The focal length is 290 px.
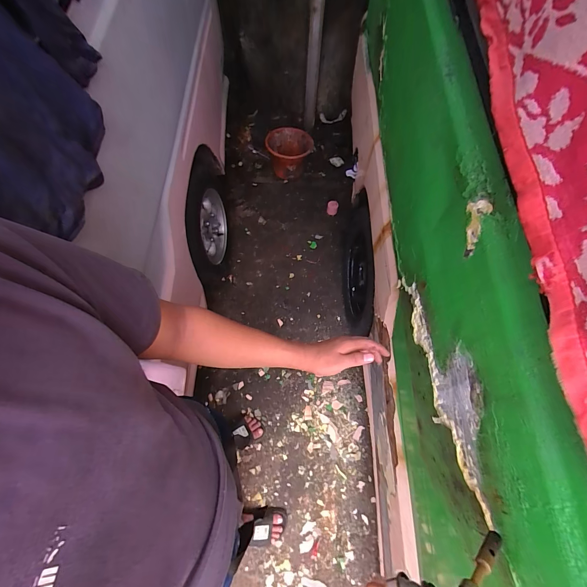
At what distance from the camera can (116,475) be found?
211mm

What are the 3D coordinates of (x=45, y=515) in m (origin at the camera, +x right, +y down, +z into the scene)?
(-0.136, 0.122, 0.160)

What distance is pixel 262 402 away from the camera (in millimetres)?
1277

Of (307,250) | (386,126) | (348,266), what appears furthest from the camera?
(307,250)

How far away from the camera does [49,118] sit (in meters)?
0.455

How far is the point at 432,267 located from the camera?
528 millimetres

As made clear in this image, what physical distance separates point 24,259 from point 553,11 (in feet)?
1.791

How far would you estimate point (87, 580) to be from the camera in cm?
17.9

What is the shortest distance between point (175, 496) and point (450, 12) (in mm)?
772

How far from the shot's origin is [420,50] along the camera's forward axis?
23.27 inches

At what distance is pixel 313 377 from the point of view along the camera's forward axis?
1.305 meters

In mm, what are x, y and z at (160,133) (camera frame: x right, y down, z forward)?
(-393, -472, 861)

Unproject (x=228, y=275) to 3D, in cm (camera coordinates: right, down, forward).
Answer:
(-33.2, -9.5, 150.1)

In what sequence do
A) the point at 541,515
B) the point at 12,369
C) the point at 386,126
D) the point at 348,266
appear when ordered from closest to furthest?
the point at 12,369
the point at 541,515
the point at 386,126
the point at 348,266

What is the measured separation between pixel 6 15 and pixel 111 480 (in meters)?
0.639

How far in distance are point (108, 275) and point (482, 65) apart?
56.4 cm

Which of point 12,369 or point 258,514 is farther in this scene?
point 258,514

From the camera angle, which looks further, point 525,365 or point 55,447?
point 525,365

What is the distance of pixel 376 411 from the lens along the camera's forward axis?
0.830 m

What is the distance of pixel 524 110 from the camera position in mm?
328

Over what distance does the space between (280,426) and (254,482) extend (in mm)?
219

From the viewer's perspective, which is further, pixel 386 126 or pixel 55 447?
pixel 386 126

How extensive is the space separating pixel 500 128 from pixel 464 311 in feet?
0.787
